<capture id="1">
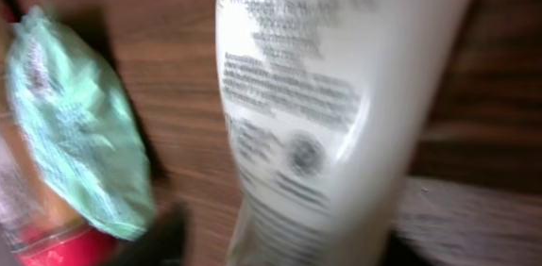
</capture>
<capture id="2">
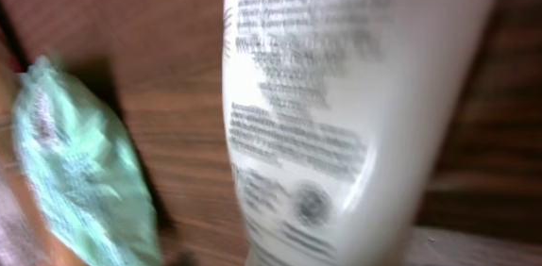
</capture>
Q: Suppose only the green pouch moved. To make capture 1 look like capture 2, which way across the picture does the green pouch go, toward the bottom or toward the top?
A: Toward the bottom
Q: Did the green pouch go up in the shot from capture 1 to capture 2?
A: No
